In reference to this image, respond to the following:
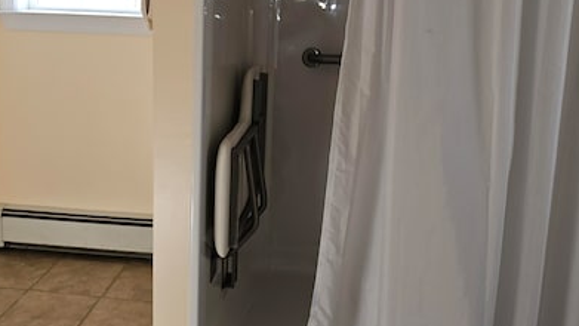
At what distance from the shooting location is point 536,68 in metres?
1.39

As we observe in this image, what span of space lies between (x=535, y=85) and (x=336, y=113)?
0.38m

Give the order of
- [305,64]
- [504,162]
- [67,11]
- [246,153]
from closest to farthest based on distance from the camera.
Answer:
[504,162]
[246,153]
[305,64]
[67,11]

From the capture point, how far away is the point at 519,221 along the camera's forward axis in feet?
4.78

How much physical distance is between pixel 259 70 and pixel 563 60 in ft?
3.46

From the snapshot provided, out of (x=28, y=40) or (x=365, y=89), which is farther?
(x=28, y=40)

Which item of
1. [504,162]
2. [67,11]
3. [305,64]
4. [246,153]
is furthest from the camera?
[67,11]

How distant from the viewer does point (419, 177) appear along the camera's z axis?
4.55ft

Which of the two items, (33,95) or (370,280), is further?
(33,95)

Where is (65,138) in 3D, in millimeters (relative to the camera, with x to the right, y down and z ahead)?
(-957, -103, 2965)

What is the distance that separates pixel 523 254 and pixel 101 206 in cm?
202

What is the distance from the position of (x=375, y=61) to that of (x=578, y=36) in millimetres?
387

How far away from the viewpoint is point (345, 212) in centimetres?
151

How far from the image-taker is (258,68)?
2.16 meters

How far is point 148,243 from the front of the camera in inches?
117

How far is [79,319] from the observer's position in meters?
2.48

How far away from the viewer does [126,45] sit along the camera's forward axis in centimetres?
283

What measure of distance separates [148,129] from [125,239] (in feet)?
1.57

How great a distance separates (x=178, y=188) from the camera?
74.4 inches

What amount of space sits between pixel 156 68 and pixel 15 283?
1.36 m

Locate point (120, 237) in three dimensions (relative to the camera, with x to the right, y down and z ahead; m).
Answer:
(-0.72, 0.32, 2.97)

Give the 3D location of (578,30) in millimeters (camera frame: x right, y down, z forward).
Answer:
(556, -257, 1410)
